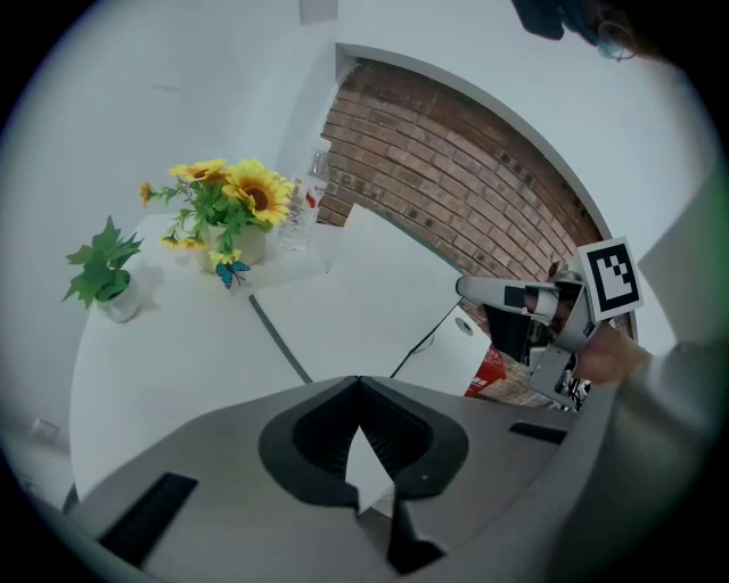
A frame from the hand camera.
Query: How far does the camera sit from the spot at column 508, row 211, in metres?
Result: 0.556 m
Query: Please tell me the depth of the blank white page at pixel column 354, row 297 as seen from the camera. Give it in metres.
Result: 0.317 m
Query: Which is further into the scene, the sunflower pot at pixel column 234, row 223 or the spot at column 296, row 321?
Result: the spot at column 296, row 321
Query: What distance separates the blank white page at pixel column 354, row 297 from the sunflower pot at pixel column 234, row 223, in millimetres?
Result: 223 mm
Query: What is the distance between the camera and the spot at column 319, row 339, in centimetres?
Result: 22.1 cm
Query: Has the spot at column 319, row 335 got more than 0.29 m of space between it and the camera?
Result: nope
